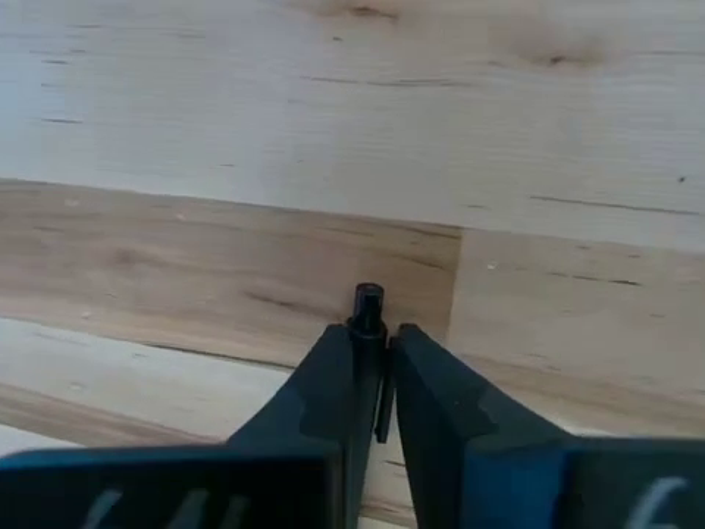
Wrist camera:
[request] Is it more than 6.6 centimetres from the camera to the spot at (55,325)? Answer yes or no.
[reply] Yes
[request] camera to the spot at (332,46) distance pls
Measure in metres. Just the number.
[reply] 0.088
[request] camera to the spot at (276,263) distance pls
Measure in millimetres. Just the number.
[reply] 107
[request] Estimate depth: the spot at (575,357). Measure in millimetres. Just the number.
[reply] 101
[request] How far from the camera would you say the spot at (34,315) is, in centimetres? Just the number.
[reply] 12.7
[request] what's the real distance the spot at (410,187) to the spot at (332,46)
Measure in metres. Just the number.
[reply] 0.030
